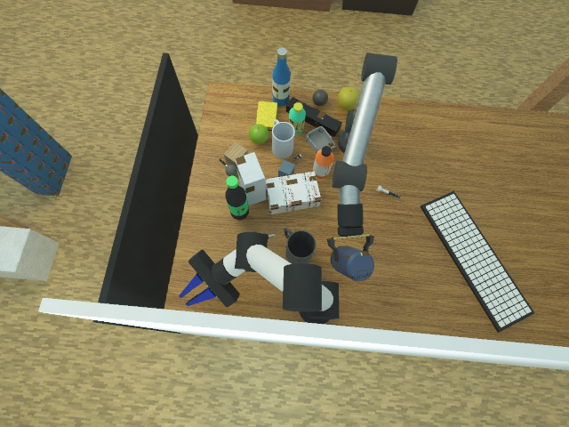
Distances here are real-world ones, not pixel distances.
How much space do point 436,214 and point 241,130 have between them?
28.39 inches

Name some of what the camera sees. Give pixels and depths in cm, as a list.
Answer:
- bottle (281, 79): 119.1 cm
- box (292, 192): 113.8 cm
- keyboard (476, 261): 112.4 cm

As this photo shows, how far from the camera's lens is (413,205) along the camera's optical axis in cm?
120.3

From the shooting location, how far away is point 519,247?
116.1 centimetres

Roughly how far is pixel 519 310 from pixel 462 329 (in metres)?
0.180

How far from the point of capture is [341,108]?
132.6cm

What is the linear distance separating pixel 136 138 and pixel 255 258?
160.3 centimetres

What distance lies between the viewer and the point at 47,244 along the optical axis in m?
1.797

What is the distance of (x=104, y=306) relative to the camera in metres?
0.529

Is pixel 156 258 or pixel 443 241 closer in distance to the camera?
pixel 443 241

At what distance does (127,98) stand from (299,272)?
6.495ft

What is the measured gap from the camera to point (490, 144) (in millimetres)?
1291

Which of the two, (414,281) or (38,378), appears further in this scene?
(38,378)

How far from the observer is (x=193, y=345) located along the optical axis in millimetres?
1738

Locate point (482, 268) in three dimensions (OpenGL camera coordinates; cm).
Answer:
(61.2, -16.9, -112.1)

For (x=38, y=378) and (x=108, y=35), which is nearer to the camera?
(x=38, y=378)

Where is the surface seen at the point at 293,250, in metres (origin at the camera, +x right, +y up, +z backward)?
(0.029, -0.115, -1.134)

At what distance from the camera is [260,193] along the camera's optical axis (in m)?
1.128
